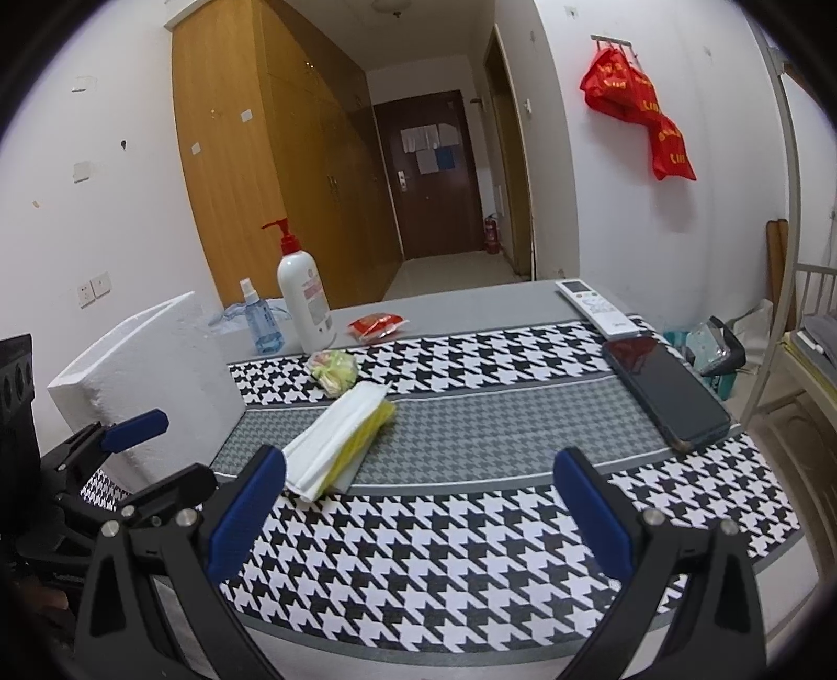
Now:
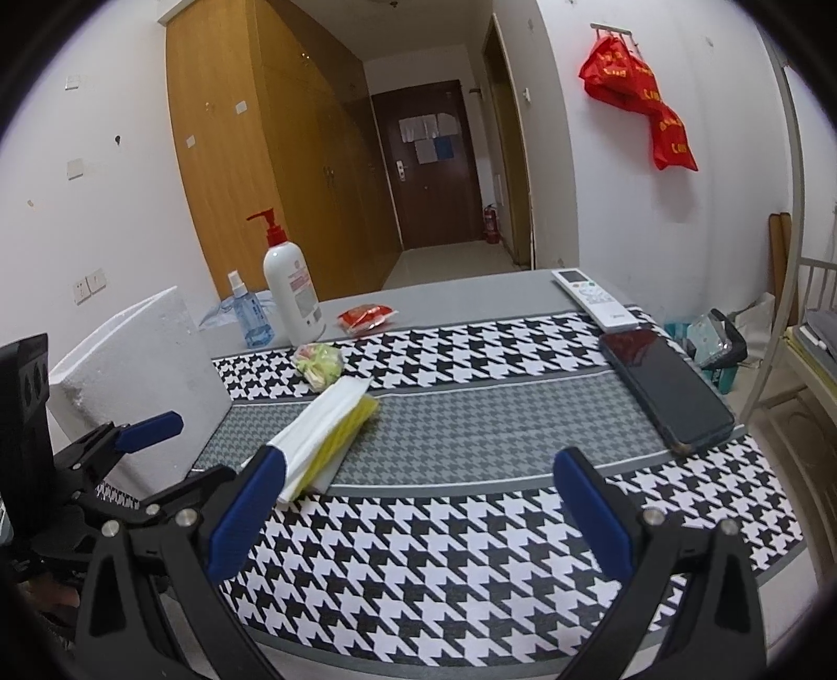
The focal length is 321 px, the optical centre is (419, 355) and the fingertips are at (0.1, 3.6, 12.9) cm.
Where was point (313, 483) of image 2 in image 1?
[334, 483]
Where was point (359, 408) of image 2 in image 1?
[377, 412]
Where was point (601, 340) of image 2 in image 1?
[604, 348]
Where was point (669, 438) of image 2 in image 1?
[669, 436]
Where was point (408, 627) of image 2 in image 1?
[433, 617]
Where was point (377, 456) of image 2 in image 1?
[396, 457]
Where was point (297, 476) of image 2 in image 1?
[319, 477]
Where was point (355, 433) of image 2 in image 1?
[374, 436]
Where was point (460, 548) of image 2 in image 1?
[479, 541]
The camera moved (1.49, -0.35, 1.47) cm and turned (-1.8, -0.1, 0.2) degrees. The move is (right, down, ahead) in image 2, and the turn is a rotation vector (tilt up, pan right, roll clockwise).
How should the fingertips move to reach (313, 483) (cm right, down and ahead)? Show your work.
Match in image 1: (334, 483)
Lens distortion: too large to triangulate
Depth by eye ≈ 22.2 cm
Right of the camera ≈ -8.1 cm
Down from the camera ≈ 9.7 cm
Offset = (right, down, depth) - fingertips = (-8.1, 9.7, 22.2) - (0.1, 3.6, 12.9) = (-8.2, 6.1, 9.3) cm
Would the fingertips close on that exact spot? no
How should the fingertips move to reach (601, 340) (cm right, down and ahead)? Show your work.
Match in image 1: (604, 348)
Lens distortion: too large to triangulate
Depth by eye ≈ 29.8 cm
Right of the camera ≈ 19.2 cm
Down from the camera ≈ -1.6 cm
Offset = (right, down, depth) - fingertips = (19.2, -1.6, 29.8) - (0.1, 3.6, 12.9) = (19.1, -5.2, 16.9) cm
Would the fingertips close on that exact spot? no
